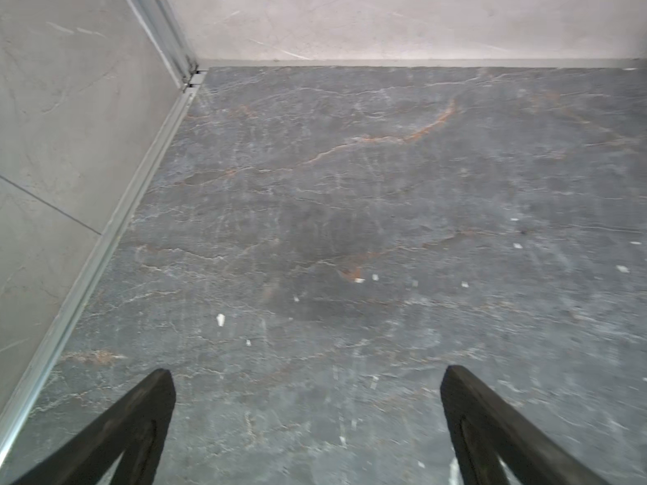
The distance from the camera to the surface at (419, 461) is 19.7cm.
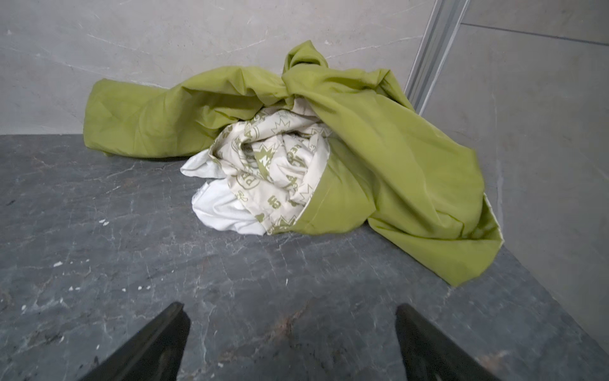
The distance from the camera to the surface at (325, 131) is 24.6cm.
